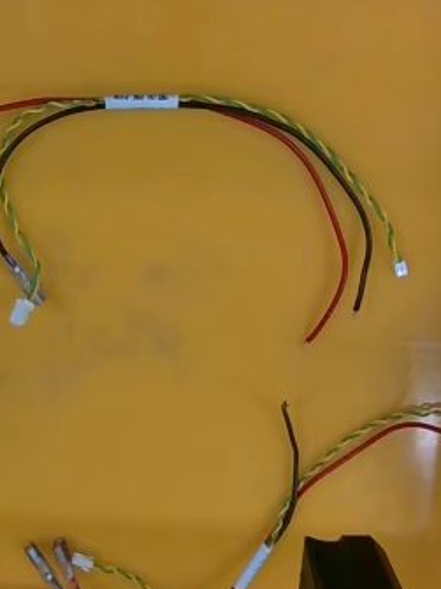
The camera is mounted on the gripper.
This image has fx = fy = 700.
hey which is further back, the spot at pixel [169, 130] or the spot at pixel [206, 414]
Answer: Of the pair the spot at pixel [169, 130] and the spot at pixel [206, 414], the one farther out is the spot at pixel [206, 414].
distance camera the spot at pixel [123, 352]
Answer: In this image, the depth of the spot at pixel [123, 352] is roughly 26.2 cm.
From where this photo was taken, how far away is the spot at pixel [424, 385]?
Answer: Looking through the camera, the spot at pixel [424, 385] is about 27.6 cm away.
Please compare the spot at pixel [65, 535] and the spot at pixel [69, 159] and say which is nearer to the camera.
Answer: Measured from the camera, the closer of the spot at pixel [65, 535] and the spot at pixel [69, 159] is the spot at pixel [69, 159].
